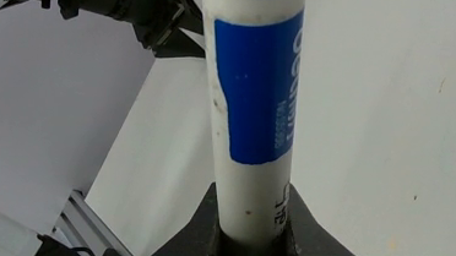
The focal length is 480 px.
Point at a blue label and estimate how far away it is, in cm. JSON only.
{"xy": [259, 58], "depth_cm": 6.7}
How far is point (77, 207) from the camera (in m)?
0.783
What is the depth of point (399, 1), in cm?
46.6
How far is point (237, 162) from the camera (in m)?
0.083
